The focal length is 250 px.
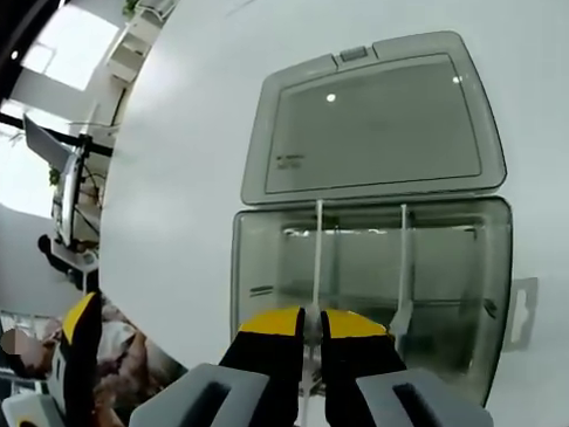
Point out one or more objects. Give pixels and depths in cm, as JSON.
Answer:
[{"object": "open box", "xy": [454, 298], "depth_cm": 11.8}]

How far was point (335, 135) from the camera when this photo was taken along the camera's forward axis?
0.498 ft

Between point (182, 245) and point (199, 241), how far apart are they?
0.038 m

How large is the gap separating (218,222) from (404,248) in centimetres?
17.6

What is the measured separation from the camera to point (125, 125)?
21.64 inches

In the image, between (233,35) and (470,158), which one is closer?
(470,158)

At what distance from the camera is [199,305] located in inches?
9.83

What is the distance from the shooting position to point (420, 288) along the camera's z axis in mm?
131

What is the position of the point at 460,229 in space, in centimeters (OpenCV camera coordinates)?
(10.5, 1.2, 12.1)

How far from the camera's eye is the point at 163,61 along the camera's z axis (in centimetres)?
48.7

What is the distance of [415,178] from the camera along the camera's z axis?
0.116 metres

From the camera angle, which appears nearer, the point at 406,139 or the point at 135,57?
the point at 406,139

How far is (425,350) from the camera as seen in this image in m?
0.122

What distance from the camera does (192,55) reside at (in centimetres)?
37.6

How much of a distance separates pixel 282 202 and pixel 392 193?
6.8 centimetres

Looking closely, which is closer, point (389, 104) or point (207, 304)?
point (389, 104)

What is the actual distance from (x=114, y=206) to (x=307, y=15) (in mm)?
547

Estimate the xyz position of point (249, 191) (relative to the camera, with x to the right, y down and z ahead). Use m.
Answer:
(-0.024, -0.015, 0.172)
